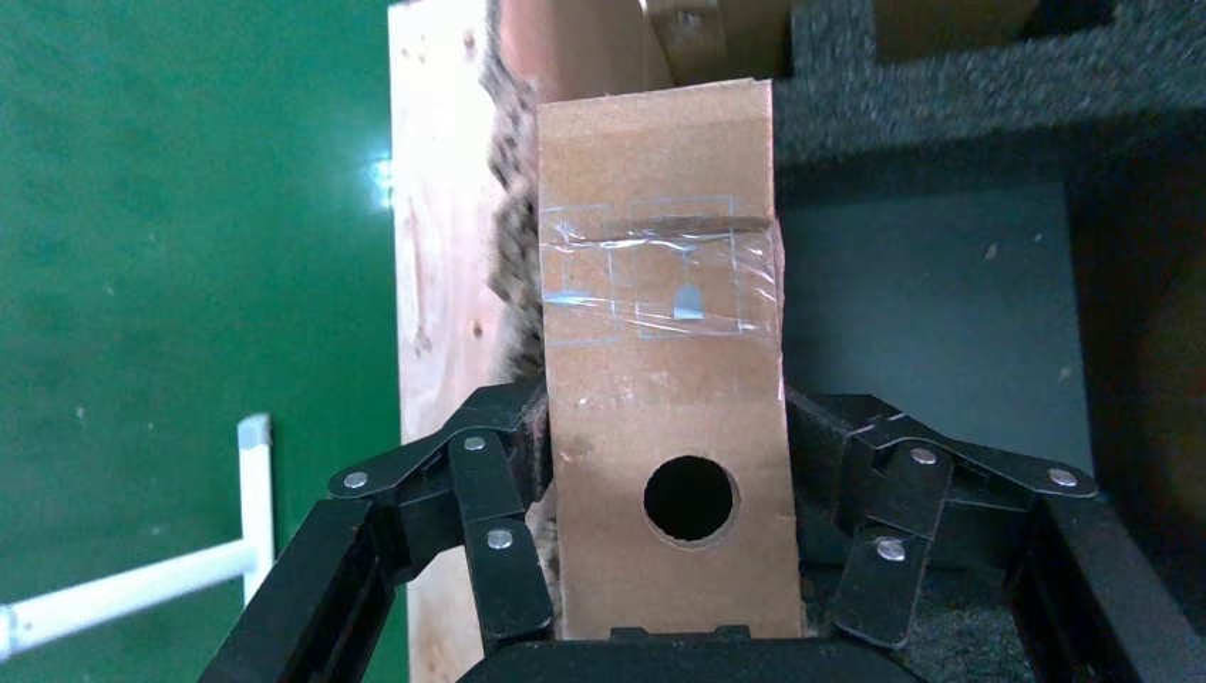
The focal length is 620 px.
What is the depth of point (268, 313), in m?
0.460
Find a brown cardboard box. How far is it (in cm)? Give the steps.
Pixel: (663, 356)
Opposite edges: (548, 371), (780, 357)
Size in pixels = √((780 − 548)² + (371 − 357)²) = 232 px
Actual size ≈ 5.2 cm
Distance = focal length × actual size ÷ size in pixels = 620 × 5.2 ÷ 232 = 13.9 cm
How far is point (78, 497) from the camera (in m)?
0.504
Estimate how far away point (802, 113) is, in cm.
30.1
